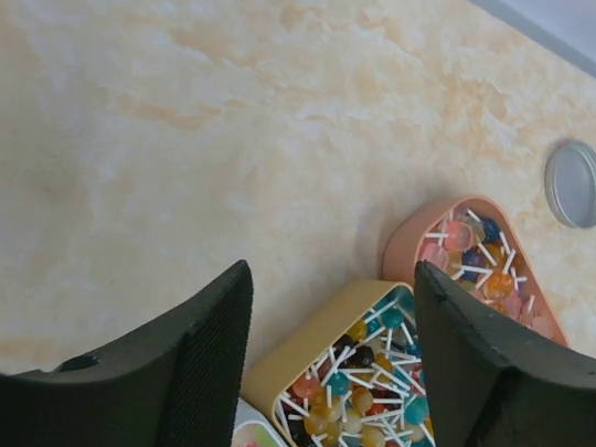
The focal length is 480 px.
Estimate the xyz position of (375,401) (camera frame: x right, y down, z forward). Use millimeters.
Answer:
(52, 117, 314)

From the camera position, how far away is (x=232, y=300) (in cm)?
12.0

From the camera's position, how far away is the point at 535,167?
428 millimetres

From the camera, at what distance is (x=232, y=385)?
11.9 centimetres

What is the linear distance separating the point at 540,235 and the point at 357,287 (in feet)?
0.703

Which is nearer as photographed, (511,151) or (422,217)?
(422,217)

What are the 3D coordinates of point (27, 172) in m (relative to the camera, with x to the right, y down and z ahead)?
(-0.140, -0.026, 0.255)

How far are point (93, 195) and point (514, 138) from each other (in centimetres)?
34.8

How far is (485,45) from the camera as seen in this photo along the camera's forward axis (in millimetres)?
408

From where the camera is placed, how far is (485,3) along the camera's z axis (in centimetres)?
41.1

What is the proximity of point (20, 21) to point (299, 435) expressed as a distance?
10.73 inches

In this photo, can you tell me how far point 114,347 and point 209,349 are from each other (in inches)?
0.74

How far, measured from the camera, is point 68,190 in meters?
0.263

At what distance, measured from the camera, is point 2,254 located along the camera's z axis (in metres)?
0.249

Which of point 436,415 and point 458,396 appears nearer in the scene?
point 458,396

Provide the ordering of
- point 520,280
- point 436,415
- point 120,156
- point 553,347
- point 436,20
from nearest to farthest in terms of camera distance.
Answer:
1. point 553,347
2. point 436,415
3. point 120,156
4. point 520,280
5. point 436,20

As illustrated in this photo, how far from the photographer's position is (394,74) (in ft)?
1.189

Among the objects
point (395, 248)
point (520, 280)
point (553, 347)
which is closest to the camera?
point (553, 347)

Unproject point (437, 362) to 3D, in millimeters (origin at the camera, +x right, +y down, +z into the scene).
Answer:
(34, 33, 113)

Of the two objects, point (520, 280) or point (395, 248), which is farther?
point (520, 280)

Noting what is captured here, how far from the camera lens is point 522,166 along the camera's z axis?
1.378 feet

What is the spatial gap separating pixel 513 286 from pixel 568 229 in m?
0.147

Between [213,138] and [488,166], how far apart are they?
9.44 inches
